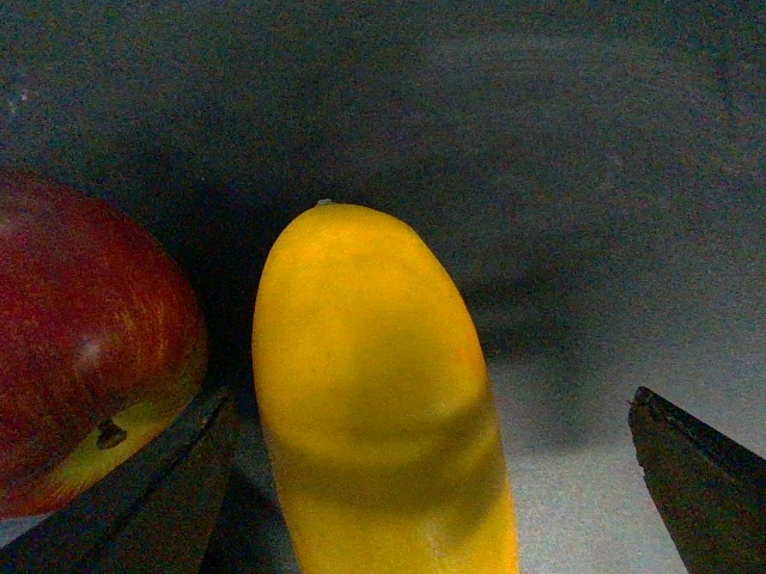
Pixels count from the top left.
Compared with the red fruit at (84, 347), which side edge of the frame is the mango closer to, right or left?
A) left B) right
B
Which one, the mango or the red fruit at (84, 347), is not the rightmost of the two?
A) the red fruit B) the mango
A
